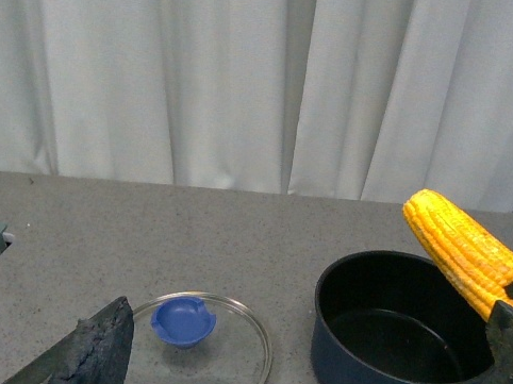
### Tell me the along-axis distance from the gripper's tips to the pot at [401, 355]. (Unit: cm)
23.7cm.

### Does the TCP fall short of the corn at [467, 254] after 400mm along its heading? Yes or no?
No.

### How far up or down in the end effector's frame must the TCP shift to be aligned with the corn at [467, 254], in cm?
Down 9.0cm.

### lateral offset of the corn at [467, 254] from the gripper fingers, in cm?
Right 12.8cm.

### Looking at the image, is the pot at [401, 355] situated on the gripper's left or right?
Right.

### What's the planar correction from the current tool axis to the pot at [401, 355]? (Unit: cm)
Right 12.8cm / down 25.8cm.

